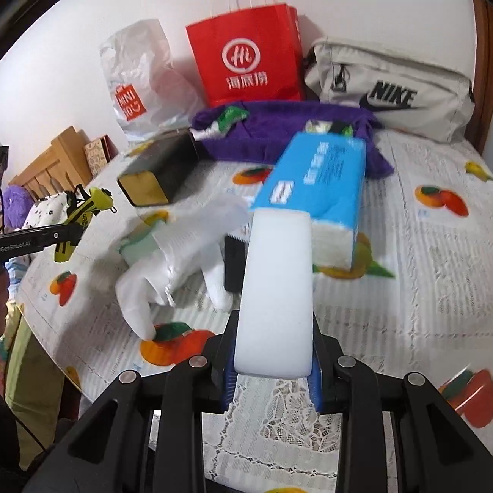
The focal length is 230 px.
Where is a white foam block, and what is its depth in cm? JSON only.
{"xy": [277, 305], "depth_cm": 9.0}
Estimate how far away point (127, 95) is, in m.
0.37
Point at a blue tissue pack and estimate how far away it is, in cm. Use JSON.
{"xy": [316, 177], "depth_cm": 19.2}
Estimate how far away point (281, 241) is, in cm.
10.4
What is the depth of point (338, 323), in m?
0.17
